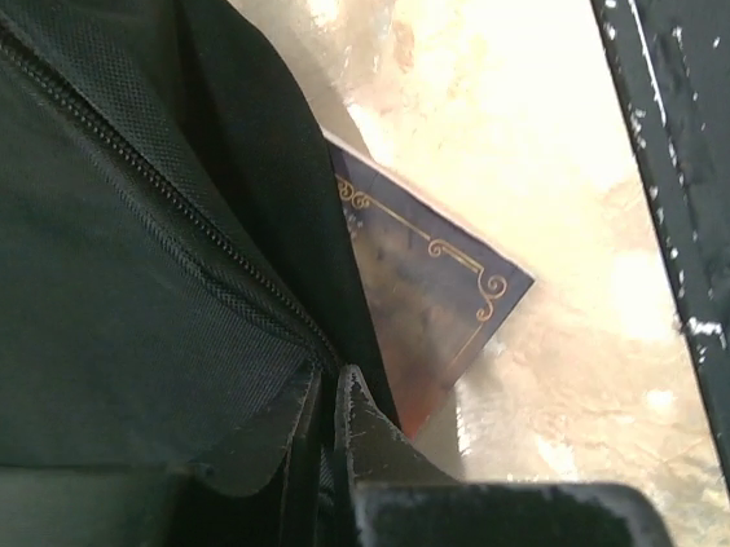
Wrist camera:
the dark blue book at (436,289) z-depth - 19 cm.
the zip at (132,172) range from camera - 13 cm.
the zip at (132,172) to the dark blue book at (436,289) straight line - 11 cm.
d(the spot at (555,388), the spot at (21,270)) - 23 cm.
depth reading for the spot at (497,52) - 19 cm.
